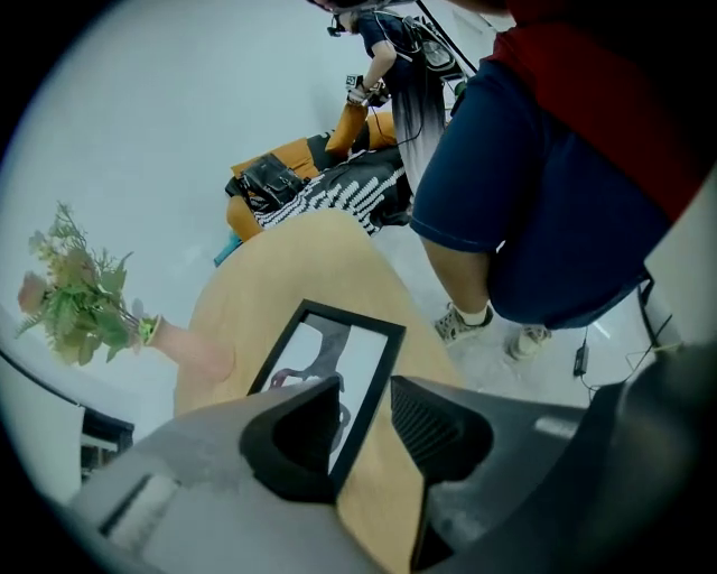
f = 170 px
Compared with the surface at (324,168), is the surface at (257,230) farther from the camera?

no

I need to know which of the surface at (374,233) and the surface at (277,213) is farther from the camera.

surface at (374,233)

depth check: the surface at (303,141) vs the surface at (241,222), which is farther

surface at (303,141)

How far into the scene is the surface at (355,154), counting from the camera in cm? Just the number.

109.0

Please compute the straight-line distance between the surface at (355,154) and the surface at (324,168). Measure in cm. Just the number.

28.6

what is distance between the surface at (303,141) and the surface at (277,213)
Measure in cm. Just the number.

64.3

